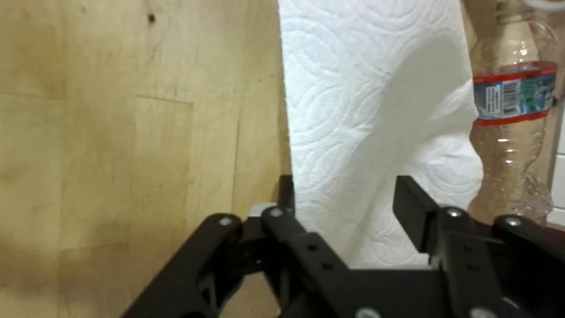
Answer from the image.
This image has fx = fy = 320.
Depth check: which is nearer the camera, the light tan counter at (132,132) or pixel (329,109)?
the light tan counter at (132,132)
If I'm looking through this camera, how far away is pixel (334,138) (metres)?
approx. 0.160 metres
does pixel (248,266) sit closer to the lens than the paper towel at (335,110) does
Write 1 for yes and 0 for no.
1
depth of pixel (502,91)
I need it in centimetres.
approx. 26.9 centimetres
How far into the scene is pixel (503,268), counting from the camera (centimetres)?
approx. 11.5 centimetres
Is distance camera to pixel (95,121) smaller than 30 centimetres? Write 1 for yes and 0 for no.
1
